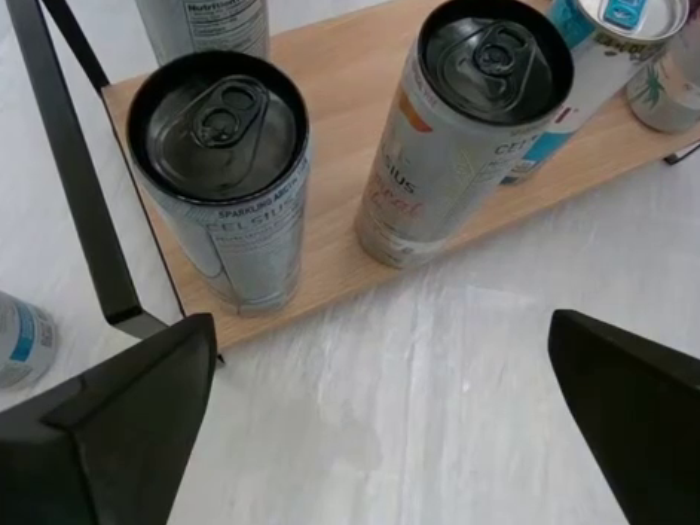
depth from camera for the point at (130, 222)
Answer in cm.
approx. 34.0 cm
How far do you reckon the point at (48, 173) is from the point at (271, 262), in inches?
approx. 9.7 in
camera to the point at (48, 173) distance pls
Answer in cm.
approx. 34.5 cm
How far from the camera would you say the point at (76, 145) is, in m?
approx. 0.161 m
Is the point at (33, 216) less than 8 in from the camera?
no
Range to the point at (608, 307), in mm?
approx. 358 mm
